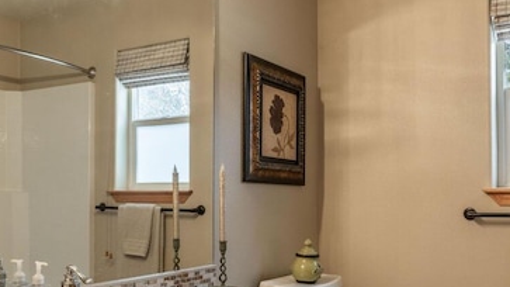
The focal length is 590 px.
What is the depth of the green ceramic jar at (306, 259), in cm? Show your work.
Opposite edges: (307, 239), (307, 284)
Actual size ≈ 20.0 cm
Size in pixels = 284 − 239 = 45 px
Distance from the camera = focal length × actual size / size in pixels = 590 × 20.0 / 45 = 262.2 cm
